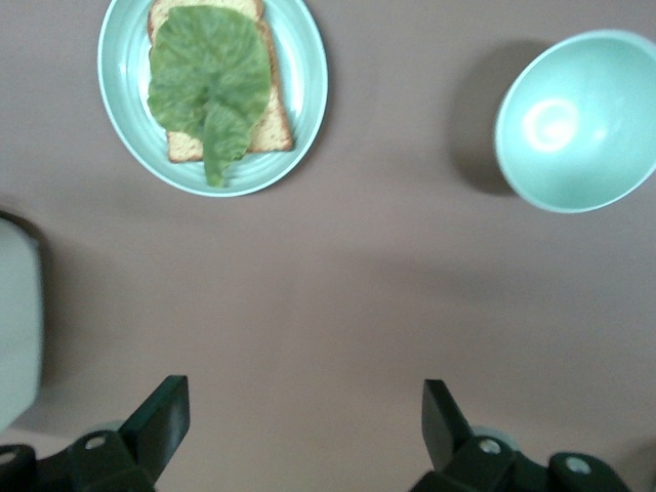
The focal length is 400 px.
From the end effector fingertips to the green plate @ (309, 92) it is 27.6 centimetres.
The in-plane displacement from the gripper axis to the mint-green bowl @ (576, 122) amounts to 22.6 centimetres right and 15.8 centimetres up.
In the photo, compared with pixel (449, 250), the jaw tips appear lower.
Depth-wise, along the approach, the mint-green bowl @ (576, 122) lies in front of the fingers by 19.8 centimetres.
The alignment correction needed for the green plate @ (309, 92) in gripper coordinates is 1.0 centimetres left and 18.5 centimetres up.
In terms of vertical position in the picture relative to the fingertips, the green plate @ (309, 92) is further up.
